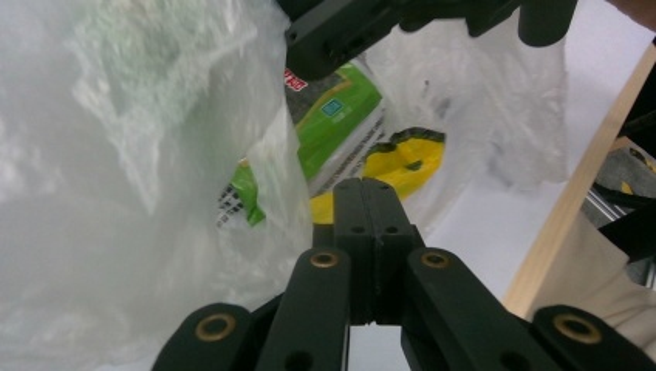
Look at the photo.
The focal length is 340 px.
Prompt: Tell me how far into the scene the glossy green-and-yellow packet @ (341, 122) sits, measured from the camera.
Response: 18.9cm

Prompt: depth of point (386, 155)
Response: 17.6cm

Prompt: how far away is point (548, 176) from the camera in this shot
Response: 25.5cm

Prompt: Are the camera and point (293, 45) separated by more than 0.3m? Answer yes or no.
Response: no

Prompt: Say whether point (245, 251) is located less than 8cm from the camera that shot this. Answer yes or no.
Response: no

